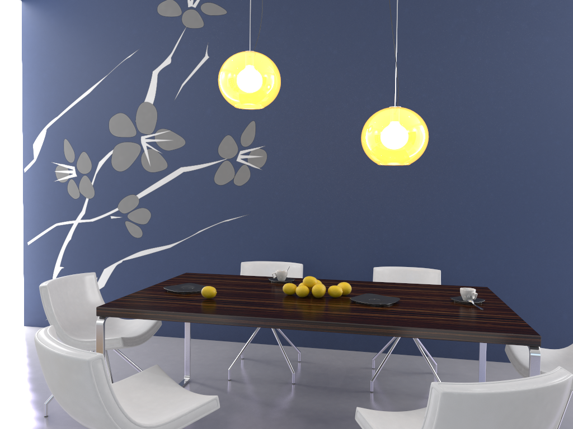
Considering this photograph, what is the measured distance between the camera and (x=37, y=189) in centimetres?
487

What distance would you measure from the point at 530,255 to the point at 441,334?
2.28 meters

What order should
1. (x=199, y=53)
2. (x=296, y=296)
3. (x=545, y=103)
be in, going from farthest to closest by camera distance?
(x=199, y=53)
(x=545, y=103)
(x=296, y=296)

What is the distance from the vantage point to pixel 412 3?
4.11 meters

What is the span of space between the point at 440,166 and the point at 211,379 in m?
2.47

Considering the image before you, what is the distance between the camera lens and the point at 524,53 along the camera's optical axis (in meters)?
3.95

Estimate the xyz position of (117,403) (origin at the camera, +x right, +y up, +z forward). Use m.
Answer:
(-0.59, -0.66, 1.74)

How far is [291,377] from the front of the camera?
3.66 meters

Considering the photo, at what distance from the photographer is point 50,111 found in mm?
4814

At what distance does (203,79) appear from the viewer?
14.7 ft

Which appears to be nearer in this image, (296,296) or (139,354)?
(296,296)

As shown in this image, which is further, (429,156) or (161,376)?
(429,156)

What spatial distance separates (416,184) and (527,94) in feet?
3.65

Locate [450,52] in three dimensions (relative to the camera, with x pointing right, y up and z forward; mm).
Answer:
(1340, 1327, 4064)

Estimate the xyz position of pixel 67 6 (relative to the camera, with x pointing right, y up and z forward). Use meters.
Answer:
(-2.09, 1.98, 4.74)

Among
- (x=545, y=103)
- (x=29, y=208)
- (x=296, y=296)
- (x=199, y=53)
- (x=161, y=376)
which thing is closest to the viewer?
(x=161, y=376)

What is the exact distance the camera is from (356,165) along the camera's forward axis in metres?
4.25

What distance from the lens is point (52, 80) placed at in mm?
4798

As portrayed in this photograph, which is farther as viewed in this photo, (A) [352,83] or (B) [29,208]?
(B) [29,208]

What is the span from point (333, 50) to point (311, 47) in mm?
198

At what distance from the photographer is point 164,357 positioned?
13.4 ft

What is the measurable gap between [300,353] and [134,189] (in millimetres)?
2156

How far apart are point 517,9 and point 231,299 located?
325cm
